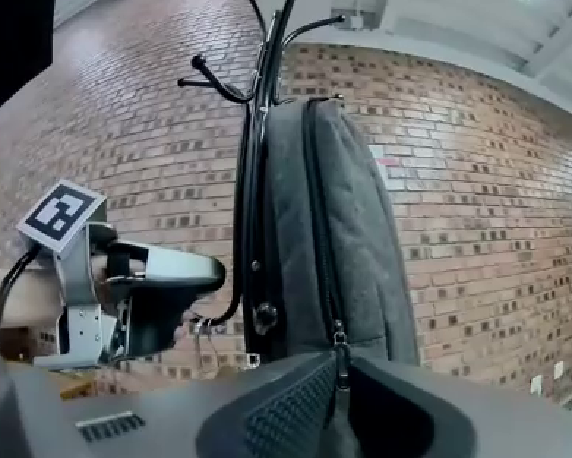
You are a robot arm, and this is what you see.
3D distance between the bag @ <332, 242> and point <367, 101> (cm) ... 112.9
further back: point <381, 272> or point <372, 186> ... point <372, 186>
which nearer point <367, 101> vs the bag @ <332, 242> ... bag @ <332, 242>
